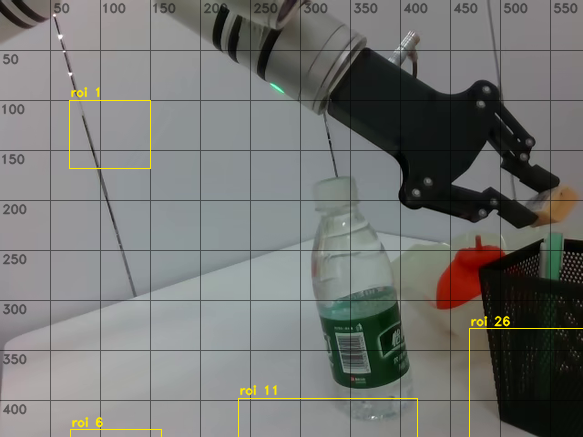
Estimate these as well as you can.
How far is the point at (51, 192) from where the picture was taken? Around 32.6 inches
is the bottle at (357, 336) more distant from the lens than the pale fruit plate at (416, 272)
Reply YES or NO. NO
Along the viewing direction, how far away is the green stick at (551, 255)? Around 14.6 inches
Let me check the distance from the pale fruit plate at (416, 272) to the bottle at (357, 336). Around 8.4 inches
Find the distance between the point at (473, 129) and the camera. Around 13.6 inches
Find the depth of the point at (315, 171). Around 39.6 inches
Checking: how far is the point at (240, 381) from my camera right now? Around 20.3 inches
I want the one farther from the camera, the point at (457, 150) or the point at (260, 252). The point at (260, 252)
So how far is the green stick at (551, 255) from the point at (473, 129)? Around 4.1 inches
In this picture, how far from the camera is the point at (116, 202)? Around 34.1 inches
